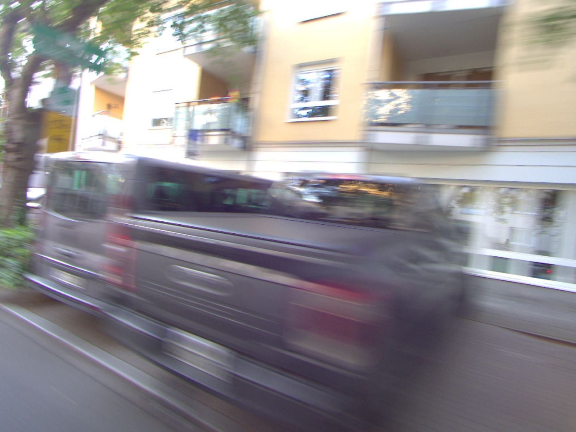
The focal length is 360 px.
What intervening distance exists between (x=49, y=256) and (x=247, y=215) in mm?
2421

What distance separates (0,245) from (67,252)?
8.12ft

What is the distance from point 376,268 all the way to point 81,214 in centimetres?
322

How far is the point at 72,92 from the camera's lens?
17.8ft

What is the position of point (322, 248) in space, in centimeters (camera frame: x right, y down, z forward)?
(17, 16, 176)

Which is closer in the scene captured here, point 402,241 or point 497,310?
point 402,241

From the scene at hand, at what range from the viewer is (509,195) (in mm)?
7674

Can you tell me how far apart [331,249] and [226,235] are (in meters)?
0.71

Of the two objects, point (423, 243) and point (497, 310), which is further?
point (497, 310)

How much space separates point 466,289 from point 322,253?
175 inches

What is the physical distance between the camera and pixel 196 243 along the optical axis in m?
2.07

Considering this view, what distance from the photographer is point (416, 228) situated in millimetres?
3213

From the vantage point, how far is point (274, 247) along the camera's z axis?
1.79 metres

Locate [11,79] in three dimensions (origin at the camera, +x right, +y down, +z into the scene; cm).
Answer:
(-512, -243, 673)

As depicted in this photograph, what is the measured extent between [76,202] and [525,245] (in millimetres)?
7969

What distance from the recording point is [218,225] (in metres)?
2.47

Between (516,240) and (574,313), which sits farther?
(516,240)

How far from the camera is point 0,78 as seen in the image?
6.62 m

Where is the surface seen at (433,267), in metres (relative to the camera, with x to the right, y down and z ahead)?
(1.27, 0.44, 3.07)

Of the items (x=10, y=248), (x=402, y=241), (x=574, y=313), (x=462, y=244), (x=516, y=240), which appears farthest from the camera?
(x=516, y=240)

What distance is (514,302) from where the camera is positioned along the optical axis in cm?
699

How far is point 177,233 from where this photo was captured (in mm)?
2175

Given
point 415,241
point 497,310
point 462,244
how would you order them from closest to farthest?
1. point 415,241
2. point 462,244
3. point 497,310
